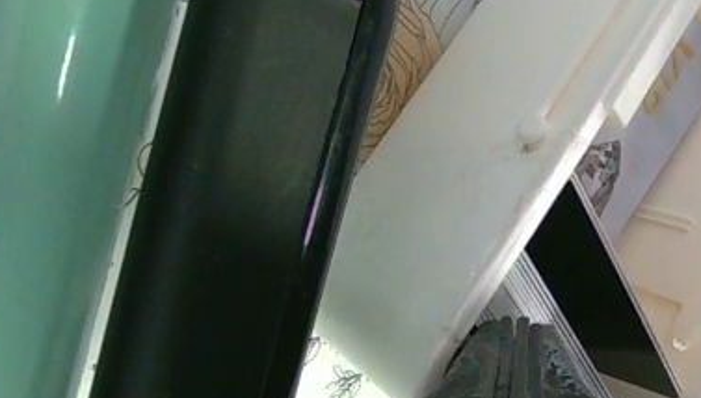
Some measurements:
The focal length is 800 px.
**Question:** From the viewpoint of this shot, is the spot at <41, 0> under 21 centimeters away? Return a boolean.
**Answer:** true

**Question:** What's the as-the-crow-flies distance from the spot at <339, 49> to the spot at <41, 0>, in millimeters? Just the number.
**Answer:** 37

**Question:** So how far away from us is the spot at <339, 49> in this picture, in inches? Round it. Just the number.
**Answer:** 4

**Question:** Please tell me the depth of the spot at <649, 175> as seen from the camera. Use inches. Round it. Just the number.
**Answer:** 9

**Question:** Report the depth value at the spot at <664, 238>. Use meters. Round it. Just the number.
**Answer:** 0.22

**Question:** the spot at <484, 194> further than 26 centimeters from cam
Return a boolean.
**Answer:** false

